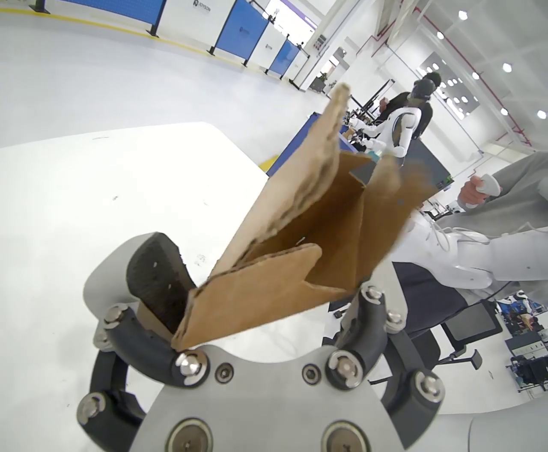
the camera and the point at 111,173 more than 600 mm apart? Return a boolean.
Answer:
False
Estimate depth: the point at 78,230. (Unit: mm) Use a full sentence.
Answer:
The camera is separated from the point at 78,230 by 263 mm.
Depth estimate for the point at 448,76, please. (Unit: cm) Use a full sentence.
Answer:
The z-distance from the camera to the point at 448,76 is 490.1 cm.
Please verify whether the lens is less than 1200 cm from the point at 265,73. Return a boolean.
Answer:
True
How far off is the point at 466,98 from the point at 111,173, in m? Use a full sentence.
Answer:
The vector from the point at 111,173 to the point at 466,98 has a length of 7.909 m.
